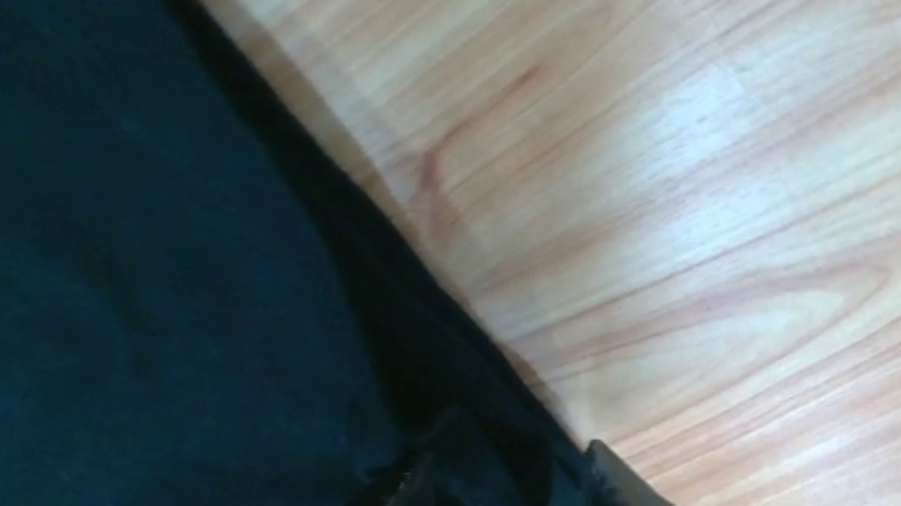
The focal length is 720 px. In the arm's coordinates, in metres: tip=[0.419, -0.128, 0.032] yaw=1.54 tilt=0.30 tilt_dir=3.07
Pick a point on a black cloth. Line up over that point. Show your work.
Black cloth: at (192, 344)
Spot straight below the gripper: (509, 442)
Gap right in the image ≈ -0.062 m
Gap up in the image ≈ 0.025 m
Image right, in the arm's axes = (cos(yaw), sin(yaw)) = (cos(1.54), sin(1.54)) = (0.031, 1.000)
Image up, in the arm's axes = (-sin(yaw), cos(yaw)) = (-1.000, 0.031)
Move = gap right * image right + gap up * image up = -0.062 * (0.031, 1.000) + 0.025 * (-1.000, 0.031) = (-0.027, -0.061) m
New position = tip + move = (0.419, -0.128) + (-0.027, -0.061) = (0.392, -0.189) m
Length of the move = sqrt((-0.027)^2 + (-0.061)^2) = 0.067 m
Already lined up (within 0.02 m)? 0.067 >= 0.02, so no
